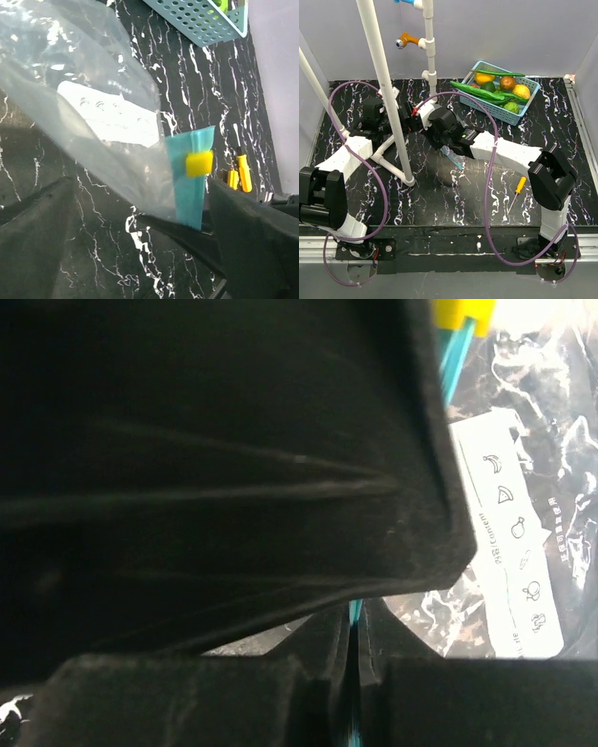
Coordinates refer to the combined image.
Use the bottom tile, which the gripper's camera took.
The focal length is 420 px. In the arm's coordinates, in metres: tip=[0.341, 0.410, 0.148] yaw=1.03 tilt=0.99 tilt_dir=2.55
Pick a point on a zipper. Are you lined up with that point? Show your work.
Zipper: at (355, 612)
Going straight down, the gripper lands at: (353, 585)
Offset right in the picture: about -0.003 m
Offset up in the picture: about -0.007 m
Picture right, in the arm's axes = (cos(yaw), sin(yaw)) = (cos(1.03), sin(1.03)) = (0.515, 0.857)
Picture up, in the arm's axes = (-sin(yaw), cos(yaw)) = (-0.857, 0.515)
Move = offset right * picture right + offset up * picture up = -0.003 * (0.515, 0.857) + (-0.007) * (-0.857, 0.515) = (0.004, -0.006) m
Target = tip + move = (0.341, 0.410) + (0.004, -0.006) = (0.345, 0.404) m
Distance to move = sqrt(0.004^2 + (-0.006)^2) = 0.007 m
Lined up (within 0.02 m)? 0.007 < 0.02, so yes
